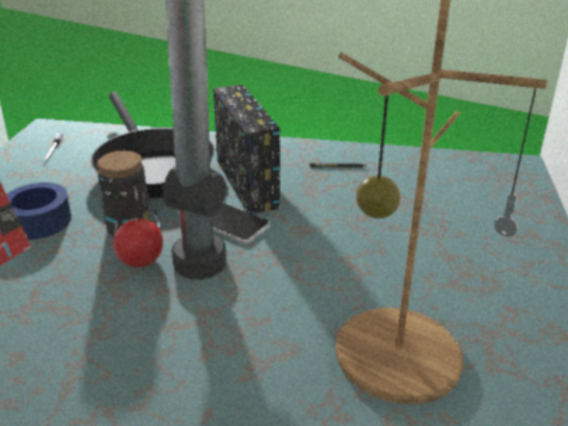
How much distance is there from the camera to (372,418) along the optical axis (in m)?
0.71

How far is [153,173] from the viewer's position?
118.3 cm

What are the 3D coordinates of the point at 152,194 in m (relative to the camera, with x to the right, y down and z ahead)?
(-0.241, -0.035, 1.097)

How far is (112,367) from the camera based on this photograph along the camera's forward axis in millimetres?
768

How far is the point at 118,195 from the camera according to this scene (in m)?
0.95

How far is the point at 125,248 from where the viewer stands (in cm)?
89.7

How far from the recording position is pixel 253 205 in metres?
1.06

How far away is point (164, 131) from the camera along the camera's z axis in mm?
1265

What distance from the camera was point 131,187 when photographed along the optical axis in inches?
37.30

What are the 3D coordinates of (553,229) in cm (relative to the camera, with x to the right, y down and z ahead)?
(44.5, 2.5, 104.1)

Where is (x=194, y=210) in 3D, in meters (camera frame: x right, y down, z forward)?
(-0.128, -0.003, 0.856)

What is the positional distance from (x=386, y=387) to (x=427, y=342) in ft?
0.32

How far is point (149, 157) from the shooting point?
4.062 ft
